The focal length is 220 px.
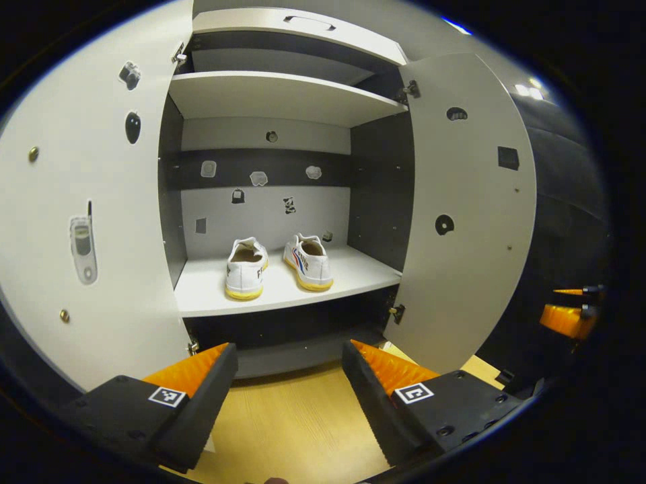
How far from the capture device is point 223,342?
1.355ft

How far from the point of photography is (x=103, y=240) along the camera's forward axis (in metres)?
0.090

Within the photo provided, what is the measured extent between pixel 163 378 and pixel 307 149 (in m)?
0.599

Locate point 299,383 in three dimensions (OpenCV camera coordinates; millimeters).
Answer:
(-39, 408, 434)

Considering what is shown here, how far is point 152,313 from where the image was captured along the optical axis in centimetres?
16.4

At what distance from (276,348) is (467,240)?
462 mm

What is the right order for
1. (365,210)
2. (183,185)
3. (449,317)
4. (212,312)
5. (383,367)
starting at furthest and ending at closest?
(365,210) > (183,185) > (449,317) > (212,312) > (383,367)

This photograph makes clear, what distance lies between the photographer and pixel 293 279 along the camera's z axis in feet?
1.348

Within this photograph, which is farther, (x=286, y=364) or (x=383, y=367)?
(x=286, y=364)

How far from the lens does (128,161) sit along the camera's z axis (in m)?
0.121

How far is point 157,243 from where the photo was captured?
0.689 ft

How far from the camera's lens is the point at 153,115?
0.505 ft

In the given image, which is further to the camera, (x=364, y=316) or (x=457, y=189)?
(x=364, y=316)

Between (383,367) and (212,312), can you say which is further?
(212,312)

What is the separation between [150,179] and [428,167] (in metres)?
0.460

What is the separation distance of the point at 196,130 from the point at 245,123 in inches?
5.13

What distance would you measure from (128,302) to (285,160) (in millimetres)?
501

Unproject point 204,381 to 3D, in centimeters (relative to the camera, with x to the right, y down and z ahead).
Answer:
(-5.7, 8.4, 7.7)

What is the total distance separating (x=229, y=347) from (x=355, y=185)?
22.37 inches

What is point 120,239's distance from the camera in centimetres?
11.7

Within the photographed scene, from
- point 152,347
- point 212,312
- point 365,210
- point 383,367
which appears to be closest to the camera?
point 383,367

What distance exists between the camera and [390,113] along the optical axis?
1.404 feet

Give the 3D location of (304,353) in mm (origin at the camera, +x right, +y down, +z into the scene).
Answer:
(-31, 283, 423)
